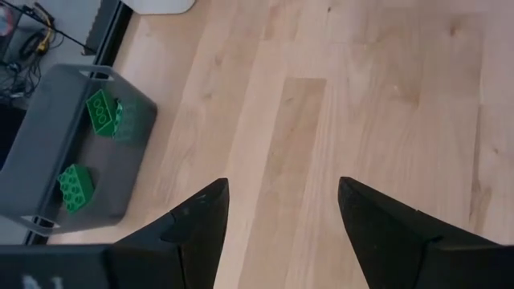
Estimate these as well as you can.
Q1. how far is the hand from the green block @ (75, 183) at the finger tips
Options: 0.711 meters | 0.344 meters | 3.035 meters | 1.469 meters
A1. 0.344 meters

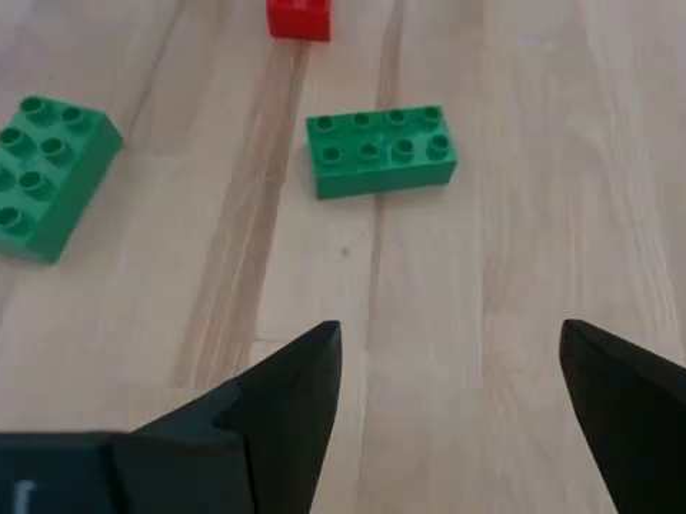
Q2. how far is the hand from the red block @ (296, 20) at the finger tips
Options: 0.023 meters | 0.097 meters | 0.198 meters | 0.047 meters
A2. 0.198 meters

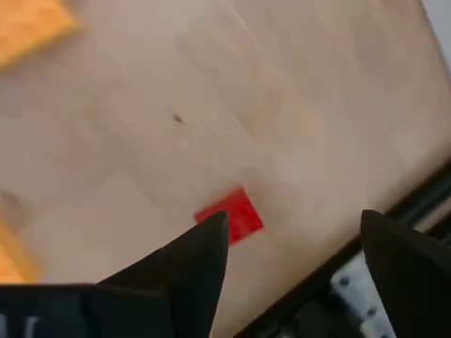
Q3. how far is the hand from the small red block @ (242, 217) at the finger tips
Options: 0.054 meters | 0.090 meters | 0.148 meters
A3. 0.148 meters

